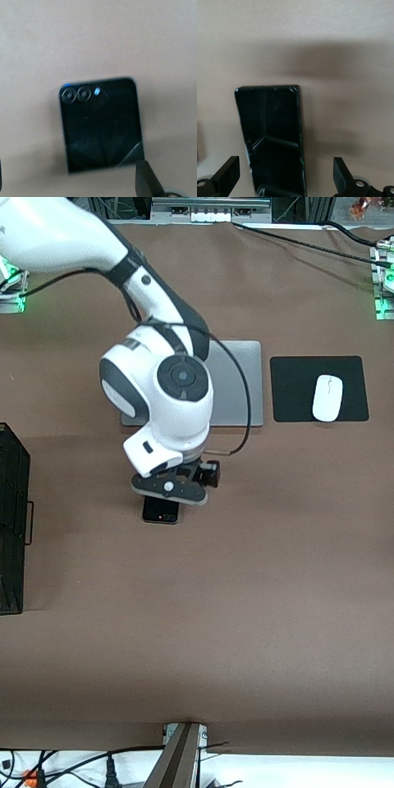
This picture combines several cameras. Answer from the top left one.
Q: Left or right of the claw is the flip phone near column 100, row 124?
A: right
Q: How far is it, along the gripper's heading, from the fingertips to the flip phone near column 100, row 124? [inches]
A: 2 inches
